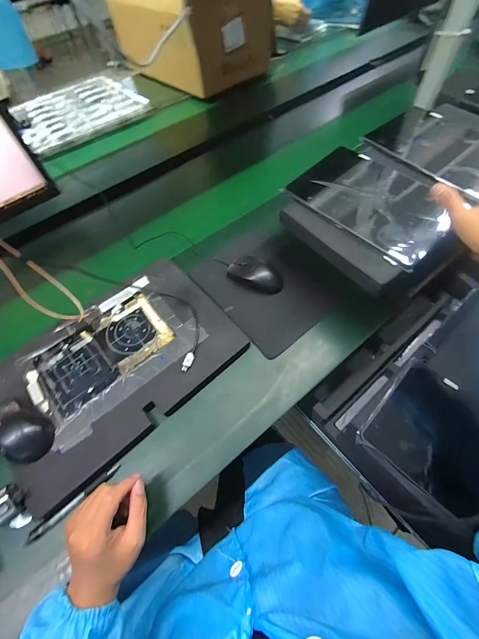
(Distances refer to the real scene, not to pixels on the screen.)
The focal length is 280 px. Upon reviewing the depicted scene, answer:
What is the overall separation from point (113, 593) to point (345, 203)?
61.9 cm

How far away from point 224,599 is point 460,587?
0.24m

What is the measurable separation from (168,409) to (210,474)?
0.379ft

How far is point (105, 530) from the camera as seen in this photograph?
308 mm

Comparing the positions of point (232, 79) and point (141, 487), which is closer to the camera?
point (141, 487)

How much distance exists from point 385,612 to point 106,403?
399 mm

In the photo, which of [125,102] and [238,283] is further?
[125,102]

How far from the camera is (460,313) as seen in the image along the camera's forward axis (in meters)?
0.56

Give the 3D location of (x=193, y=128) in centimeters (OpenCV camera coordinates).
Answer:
(-15.9, -65.6, 97.6)

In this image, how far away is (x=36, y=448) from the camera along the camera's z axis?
0.40 meters

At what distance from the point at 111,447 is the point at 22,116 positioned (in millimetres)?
1158

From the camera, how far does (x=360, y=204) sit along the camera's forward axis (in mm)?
475

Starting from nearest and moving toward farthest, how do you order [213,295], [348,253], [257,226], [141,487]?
[141,487] → [348,253] → [213,295] → [257,226]

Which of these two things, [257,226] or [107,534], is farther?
[257,226]

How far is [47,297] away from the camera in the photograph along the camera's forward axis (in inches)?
22.64

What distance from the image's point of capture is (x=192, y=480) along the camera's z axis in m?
0.42

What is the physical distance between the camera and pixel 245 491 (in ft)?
1.91

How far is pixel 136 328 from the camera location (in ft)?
1.66

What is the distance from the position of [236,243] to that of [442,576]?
0.60m

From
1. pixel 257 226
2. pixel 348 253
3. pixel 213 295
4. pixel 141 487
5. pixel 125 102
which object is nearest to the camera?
pixel 141 487

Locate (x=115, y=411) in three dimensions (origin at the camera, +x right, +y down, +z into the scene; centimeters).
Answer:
(-18.7, 14.0, 42.9)

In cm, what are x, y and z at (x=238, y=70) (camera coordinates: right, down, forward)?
(-0.2, -86.1, 97.8)

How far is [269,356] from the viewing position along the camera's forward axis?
1.626 feet
